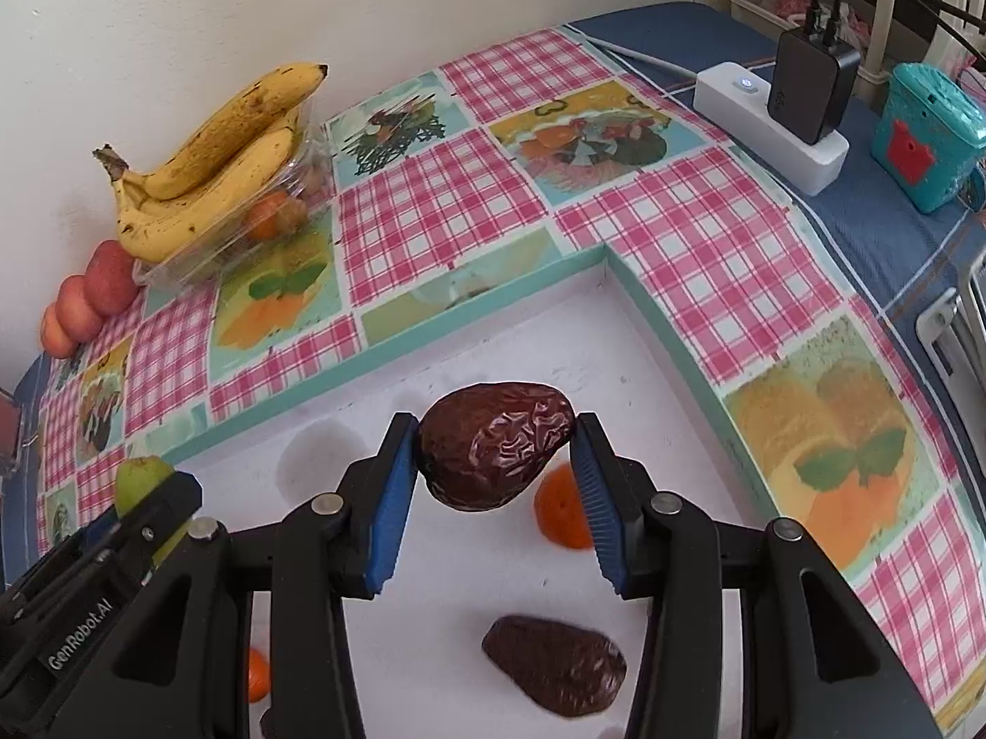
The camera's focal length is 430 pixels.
Question: What width must the gripper clear to close on the dark red wrinkled date near (496, 451)? Round it. Don't use digits.
Answer: Four centimetres

Question: The mandarin near (560, 507) is how far from the camera? Round it. Don't use digits.
Answer: Fourteen centimetres

